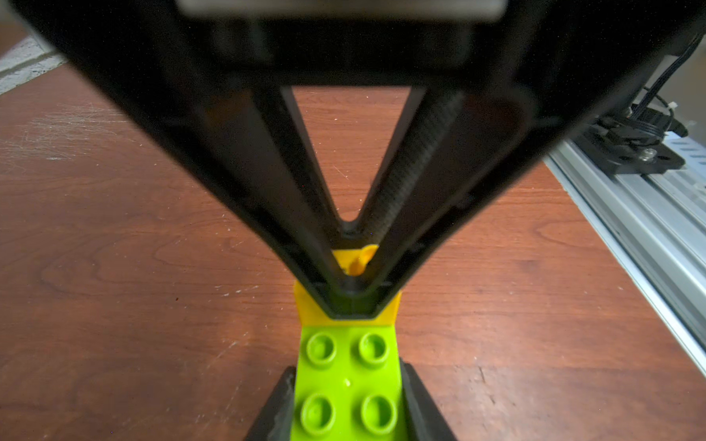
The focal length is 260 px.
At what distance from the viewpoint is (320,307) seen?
0.08 metres

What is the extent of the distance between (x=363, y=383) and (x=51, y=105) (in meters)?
0.53

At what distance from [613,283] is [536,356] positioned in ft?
0.27

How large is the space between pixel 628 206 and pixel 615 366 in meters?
0.14

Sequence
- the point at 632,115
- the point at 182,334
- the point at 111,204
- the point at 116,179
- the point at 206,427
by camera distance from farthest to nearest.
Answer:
1. the point at 632,115
2. the point at 116,179
3. the point at 111,204
4. the point at 182,334
5. the point at 206,427

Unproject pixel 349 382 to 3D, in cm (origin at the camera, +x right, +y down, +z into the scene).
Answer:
(-0.1, 4.7, 8.2)

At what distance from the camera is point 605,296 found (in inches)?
6.64

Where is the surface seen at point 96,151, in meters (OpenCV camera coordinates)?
(-0.268, -0.068, 0.274)

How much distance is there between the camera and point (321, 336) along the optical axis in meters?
0.09

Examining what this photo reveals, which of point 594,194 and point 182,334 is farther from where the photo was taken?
point 594,194

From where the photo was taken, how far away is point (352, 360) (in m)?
0.09

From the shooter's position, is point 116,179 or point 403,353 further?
point 116,179

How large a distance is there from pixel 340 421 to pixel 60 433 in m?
0.15

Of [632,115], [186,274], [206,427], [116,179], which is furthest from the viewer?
[632,115]

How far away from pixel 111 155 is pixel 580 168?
1.531ft

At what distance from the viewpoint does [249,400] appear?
0.13 meters

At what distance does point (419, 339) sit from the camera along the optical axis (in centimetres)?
15.0

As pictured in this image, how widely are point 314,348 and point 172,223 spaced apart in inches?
6.99

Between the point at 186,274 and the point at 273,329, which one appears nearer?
the point at 273,329

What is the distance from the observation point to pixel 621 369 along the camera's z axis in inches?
5.58

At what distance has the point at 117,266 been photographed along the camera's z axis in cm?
18.1

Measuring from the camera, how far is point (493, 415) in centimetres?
12.7

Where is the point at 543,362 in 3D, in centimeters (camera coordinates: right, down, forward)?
(10.3, 7.2, 14.3)
